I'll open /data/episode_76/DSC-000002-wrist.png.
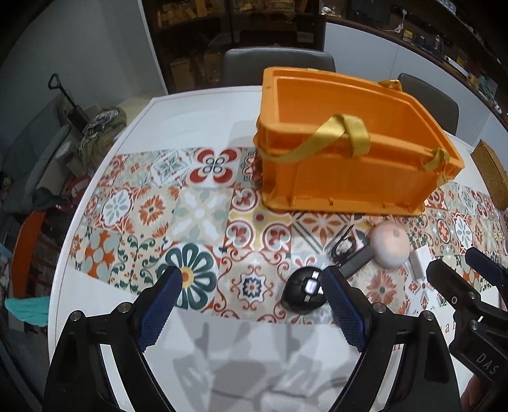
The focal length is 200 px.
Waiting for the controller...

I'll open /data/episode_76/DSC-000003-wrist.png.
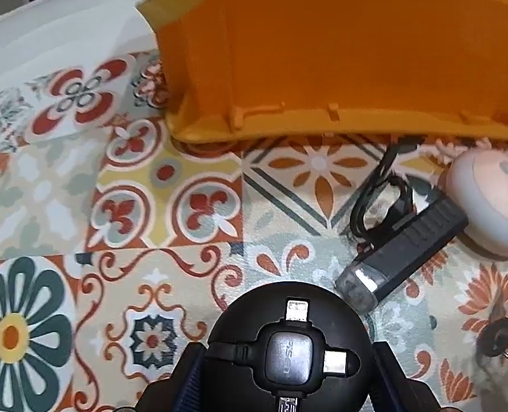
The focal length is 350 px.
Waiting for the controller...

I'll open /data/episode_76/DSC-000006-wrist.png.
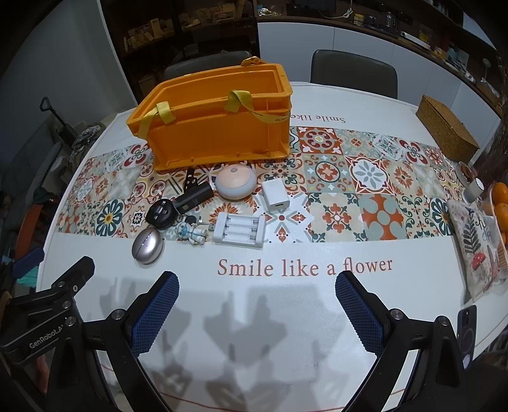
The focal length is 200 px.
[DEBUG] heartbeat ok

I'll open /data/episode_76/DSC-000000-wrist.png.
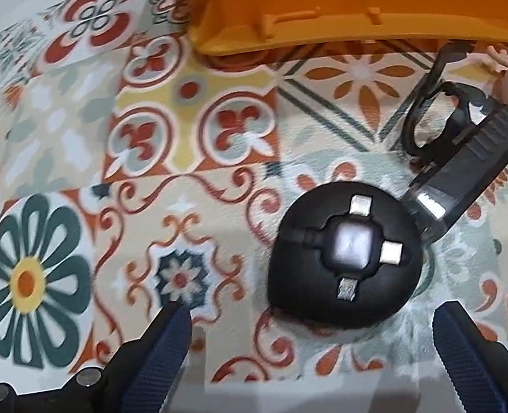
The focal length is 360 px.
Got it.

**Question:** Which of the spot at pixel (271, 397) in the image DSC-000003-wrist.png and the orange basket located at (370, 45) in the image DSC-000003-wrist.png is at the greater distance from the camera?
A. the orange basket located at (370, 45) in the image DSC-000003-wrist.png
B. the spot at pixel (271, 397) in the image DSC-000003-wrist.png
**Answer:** A. the orange basket located at (370, 45) in the image DSC-000003-wrist.png

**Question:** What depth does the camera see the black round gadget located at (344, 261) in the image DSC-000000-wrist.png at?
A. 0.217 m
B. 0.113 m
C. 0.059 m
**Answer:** B. 0.113 m

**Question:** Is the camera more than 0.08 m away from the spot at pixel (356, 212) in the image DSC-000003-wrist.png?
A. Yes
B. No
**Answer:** A. Yes

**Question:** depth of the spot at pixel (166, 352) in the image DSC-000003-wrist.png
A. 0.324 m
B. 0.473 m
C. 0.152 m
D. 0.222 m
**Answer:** C. 0.152 m

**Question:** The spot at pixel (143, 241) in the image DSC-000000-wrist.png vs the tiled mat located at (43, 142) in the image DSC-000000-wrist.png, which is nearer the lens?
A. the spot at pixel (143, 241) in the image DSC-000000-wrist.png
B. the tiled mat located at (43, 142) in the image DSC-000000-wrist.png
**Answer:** A. the spot at pixel (143, 241) in the image DSC-000000-wrist.png

